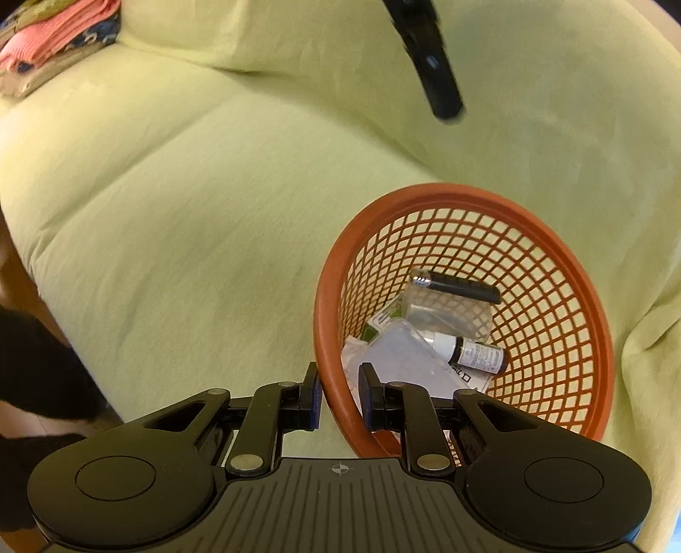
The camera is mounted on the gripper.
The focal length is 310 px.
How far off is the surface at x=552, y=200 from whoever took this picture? approx. 16.4 inches
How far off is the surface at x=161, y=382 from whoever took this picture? approx. 9.6 inches
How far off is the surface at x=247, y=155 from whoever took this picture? approx. 15.1 inches
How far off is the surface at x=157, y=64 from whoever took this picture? approx. 16.2 inches
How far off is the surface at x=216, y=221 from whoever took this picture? approx. 12.9 inches
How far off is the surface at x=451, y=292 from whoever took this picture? approx. 7.7 inches
